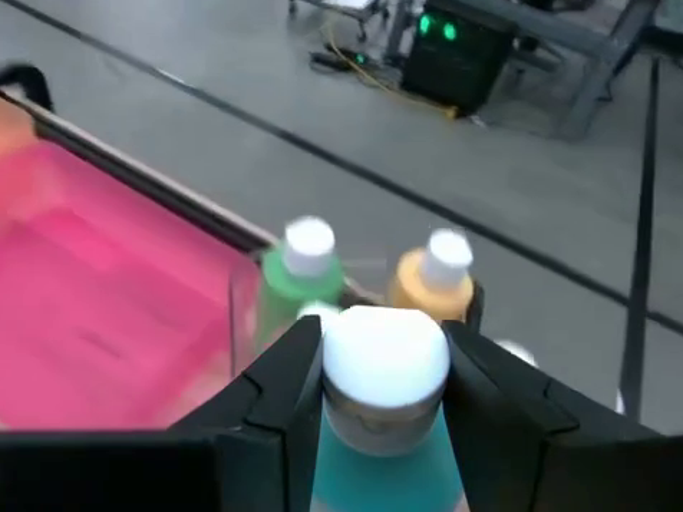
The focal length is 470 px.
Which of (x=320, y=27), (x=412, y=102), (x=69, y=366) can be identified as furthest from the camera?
(x=320, y=27)

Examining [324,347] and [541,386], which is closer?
[541,386]

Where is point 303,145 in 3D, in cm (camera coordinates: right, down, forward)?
(-18.3, -52.9, 223.8)

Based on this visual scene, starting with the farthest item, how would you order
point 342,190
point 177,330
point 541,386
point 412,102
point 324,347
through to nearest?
point 412,102 > point 342,190 > point 177,330 > point 324,347 > point 541,386

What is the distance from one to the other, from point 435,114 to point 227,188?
1.430 m

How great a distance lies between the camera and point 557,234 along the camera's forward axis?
2.153 meters

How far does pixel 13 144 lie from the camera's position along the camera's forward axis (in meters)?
0.428

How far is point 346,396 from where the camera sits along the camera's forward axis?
89 mm

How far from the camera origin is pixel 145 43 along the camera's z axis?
8.587ft

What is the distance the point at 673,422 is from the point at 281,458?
1.914 meters

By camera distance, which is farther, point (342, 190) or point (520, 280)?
point (342, 190)

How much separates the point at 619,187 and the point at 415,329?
293.4 cm

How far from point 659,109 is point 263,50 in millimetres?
2975

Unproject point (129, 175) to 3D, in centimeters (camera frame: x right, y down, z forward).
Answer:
(-22.3, -8.4, 48.7)

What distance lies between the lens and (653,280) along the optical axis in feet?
6.726

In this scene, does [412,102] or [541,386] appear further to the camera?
[412,102]

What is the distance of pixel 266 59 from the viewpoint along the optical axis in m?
2.792

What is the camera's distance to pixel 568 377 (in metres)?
1.583

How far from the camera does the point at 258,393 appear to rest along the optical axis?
0.224 feet

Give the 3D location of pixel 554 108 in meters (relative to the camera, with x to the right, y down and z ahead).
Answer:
(1.439, -0.998, 3.147)

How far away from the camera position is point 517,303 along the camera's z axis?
1.789m

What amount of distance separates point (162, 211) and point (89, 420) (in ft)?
0.561

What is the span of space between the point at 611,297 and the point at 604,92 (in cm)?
215.9
